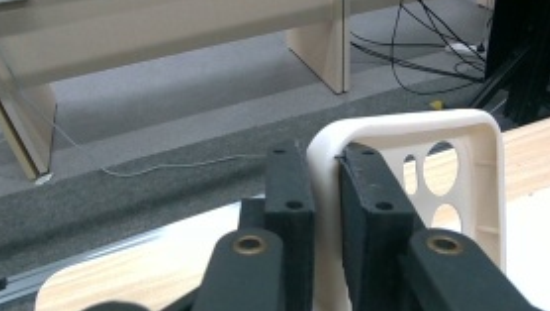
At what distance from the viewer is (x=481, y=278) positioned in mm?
61

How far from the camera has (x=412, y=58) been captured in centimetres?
185.7

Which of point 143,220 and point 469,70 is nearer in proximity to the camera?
point 143,220

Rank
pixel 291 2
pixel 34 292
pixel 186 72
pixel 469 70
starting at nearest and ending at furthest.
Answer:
pixel 34 292, pixel 291 2, pixel 469 70, pixel 186 72

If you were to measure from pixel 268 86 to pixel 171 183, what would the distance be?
66.0 cm

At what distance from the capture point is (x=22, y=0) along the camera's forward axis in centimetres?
117.6

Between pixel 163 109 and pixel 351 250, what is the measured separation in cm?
175.5

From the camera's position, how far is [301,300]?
83mm

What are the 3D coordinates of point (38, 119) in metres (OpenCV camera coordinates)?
(-0.858, -0.130, 1.565)

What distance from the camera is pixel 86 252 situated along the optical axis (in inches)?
47.61

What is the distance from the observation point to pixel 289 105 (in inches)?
66.49

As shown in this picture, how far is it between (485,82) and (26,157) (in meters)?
1.531

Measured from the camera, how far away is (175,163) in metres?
1.476

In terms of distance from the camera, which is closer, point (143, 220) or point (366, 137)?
point (366, 137)

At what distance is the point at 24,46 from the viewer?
1244 millimetres

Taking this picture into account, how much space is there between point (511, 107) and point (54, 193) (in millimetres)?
1541

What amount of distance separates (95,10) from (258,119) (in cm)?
66.5

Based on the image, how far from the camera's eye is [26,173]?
4.830ft

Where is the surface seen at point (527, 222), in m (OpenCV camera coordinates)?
(0.193, 0.051, 0.322)

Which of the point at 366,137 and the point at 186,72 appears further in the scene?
the point at 186,72

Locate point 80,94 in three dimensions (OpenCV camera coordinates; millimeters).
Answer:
(-882, -279, 1948)

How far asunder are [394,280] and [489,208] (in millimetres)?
99

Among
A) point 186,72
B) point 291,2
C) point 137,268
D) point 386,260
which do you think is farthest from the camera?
point 186,72
